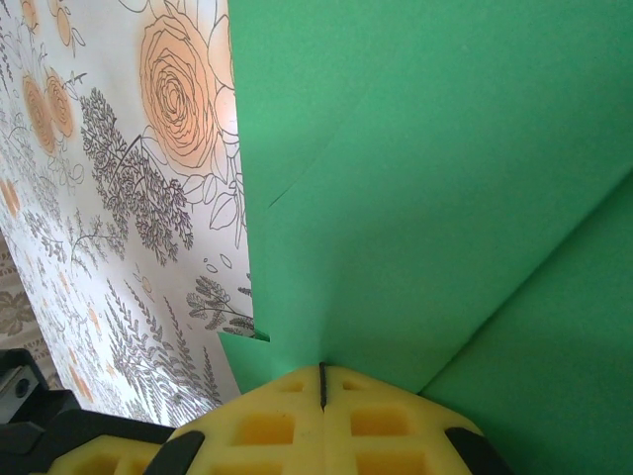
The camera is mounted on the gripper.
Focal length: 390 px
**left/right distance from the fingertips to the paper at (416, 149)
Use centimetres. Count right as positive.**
+1.3

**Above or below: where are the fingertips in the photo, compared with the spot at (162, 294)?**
below

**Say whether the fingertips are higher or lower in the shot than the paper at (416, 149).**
lower

